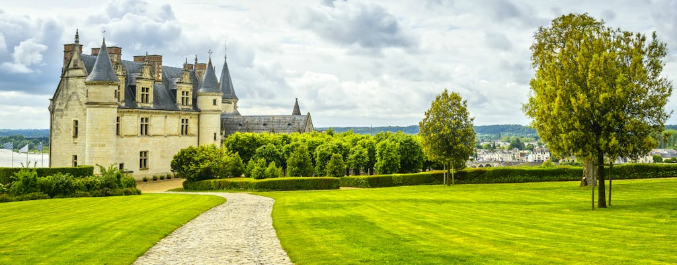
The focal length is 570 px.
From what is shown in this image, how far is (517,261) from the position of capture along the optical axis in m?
12.3

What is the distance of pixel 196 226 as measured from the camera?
67.4 ft

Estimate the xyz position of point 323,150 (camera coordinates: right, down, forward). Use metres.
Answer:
(-1.43, 1.68, 54.62)

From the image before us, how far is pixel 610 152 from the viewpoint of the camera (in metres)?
23.4

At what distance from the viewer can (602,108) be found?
918 inches

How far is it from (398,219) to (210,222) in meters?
7.28

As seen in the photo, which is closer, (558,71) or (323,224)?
(323,224)

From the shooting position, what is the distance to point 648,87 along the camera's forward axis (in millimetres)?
23875

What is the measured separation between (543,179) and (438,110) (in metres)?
11.2

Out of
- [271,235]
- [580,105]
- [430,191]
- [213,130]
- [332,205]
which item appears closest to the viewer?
[271,235]

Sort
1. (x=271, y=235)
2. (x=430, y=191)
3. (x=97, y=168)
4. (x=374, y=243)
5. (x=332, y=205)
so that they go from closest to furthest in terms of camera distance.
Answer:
(x=374, y=243) → (x=271, y=235) → (x=332, y=205) → (x=430, y=191) → (x=97, y=168)

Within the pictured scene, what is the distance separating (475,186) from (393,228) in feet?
84.8

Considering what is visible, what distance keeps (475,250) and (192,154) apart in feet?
142

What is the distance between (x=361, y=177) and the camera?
48.5 meters

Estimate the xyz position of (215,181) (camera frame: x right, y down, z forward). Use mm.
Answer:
(-10723, 4226, 49562)

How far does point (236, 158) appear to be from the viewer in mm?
53719

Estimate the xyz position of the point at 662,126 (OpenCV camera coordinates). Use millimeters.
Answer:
(13559, -263, 23828)

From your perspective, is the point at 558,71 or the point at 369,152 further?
the point at 369,152

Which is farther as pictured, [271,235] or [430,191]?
[430,191]

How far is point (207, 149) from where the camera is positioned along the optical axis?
54.4m

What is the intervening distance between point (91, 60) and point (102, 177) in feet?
70.6

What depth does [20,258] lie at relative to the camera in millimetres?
13219

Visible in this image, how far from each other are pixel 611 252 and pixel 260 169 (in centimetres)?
3855
